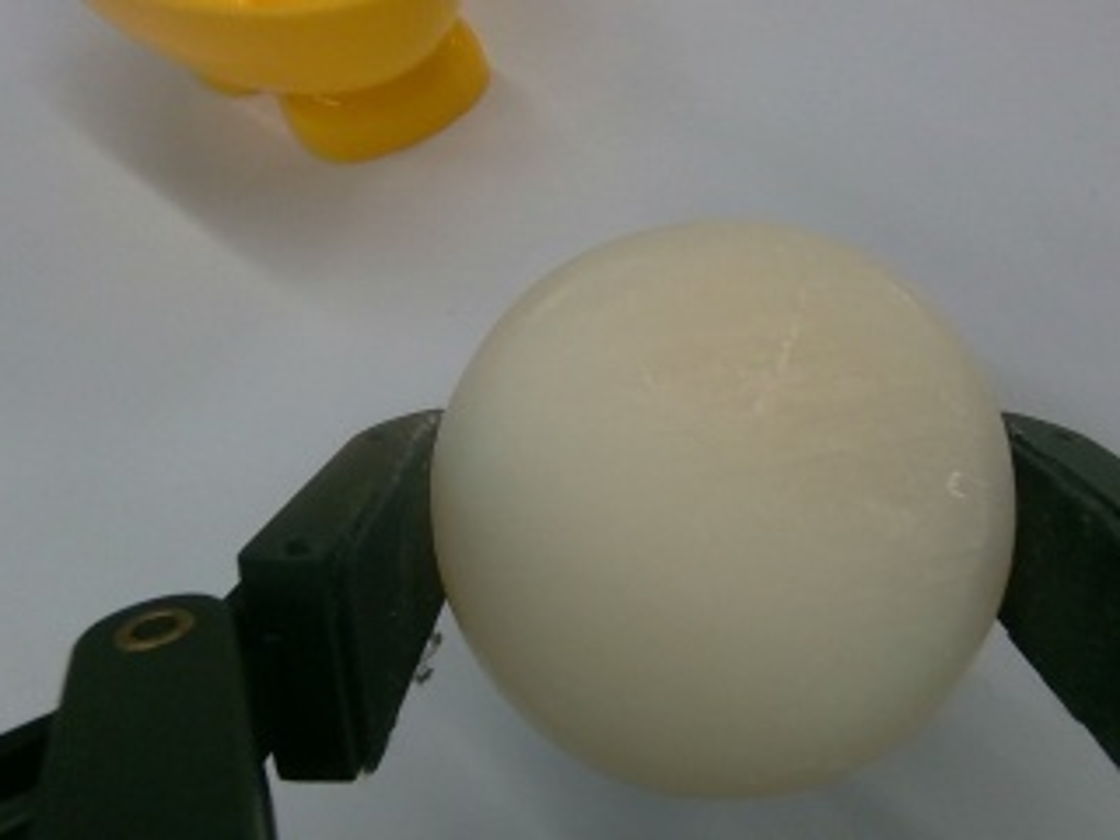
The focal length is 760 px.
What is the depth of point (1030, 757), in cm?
12.6
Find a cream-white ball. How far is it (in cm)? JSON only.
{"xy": [726, 463], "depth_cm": 7.8}
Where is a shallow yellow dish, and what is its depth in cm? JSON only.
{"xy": [369, 64], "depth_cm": 15.0}
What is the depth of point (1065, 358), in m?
0.15
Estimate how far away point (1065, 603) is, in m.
0.08
